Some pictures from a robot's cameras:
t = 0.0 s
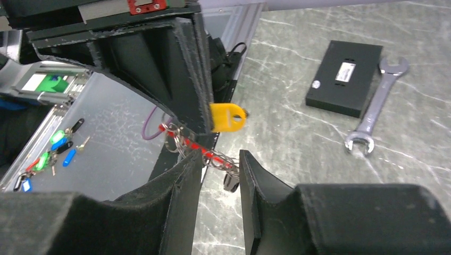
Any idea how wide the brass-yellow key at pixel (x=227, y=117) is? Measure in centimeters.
2.5 centimeters.
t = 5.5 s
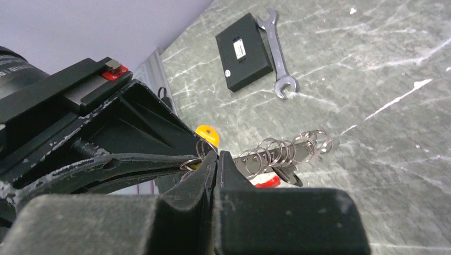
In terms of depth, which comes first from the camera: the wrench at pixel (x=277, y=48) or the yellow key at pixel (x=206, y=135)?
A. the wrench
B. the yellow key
B
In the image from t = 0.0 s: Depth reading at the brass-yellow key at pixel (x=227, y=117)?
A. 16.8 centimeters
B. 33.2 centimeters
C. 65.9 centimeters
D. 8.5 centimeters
A
